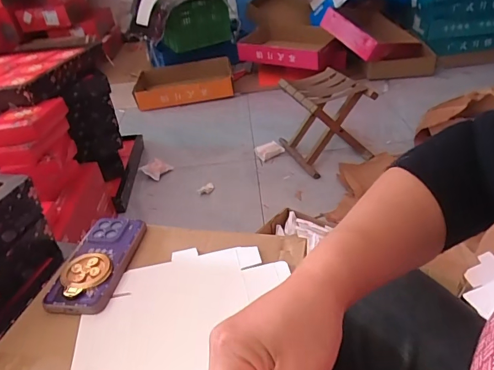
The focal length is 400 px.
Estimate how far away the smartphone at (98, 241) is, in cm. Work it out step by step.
Edge pixels: (125, 218), (67, 314)
True span parallel to the image plane ~ 14.0 cm
Span in pixels = sqrt((125 - 67)**2 + (314 - 218)**2) = 112 px
Distance = focal length * true span / span in pixels = 400 * 14.0 / 112 = 50.0 cm
